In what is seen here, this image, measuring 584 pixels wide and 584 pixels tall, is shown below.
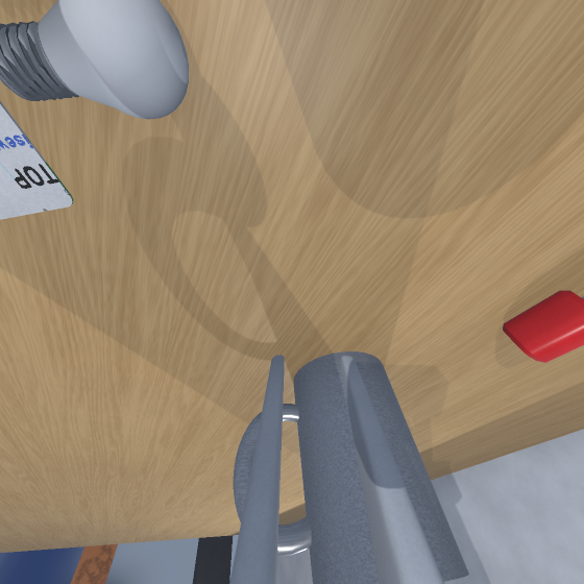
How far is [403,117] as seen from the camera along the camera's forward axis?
7.3 centimetres

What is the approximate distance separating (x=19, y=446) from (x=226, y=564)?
2591mm

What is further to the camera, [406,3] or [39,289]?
[39,289]

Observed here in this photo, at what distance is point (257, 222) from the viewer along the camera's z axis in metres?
0.09

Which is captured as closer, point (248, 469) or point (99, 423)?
point (248, 469)

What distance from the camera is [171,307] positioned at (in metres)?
0.12

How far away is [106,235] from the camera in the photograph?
90mm

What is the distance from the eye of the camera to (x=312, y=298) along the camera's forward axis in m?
0.12

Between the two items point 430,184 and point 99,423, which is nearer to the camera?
point 430,184

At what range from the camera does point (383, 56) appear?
0.06 metres

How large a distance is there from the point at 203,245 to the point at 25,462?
315 millimetres

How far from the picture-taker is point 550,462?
342 mm

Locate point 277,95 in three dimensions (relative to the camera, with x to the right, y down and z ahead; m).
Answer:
(-0.004, -0.055, 0.067)

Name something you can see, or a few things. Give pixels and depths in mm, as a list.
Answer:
- bulb (99, 56): 44 mm
- plug (549, 326): 126 mm
- mug (339, 477): 109 mm

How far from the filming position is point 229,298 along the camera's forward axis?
0.12 m

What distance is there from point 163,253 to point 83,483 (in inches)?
14.60

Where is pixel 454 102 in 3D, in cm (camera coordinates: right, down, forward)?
(4.8, -5.6, 7.2)

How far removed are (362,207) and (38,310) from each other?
14.9 centimetres
